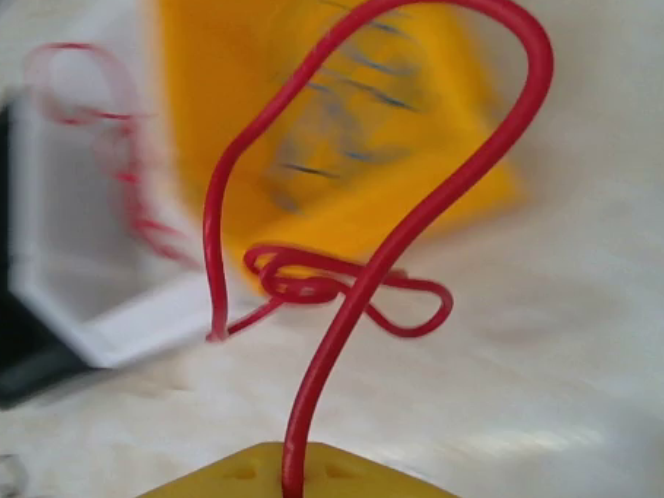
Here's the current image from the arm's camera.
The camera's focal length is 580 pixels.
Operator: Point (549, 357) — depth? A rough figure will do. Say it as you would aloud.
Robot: Two hundred seventeen millimetres
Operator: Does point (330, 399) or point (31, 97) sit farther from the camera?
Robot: Point (31, 97)
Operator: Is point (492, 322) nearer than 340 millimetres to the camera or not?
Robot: Yes
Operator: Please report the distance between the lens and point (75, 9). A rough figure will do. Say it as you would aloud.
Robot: Four hundred eighty-six millimetres
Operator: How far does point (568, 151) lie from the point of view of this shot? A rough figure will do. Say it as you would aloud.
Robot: Two hundred twenty-nine millimetres
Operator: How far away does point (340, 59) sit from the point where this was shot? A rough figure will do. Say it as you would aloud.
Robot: Two hundred ninety-three millimetres
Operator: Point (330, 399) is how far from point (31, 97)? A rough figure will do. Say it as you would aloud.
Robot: Two hundred fifty millimetres
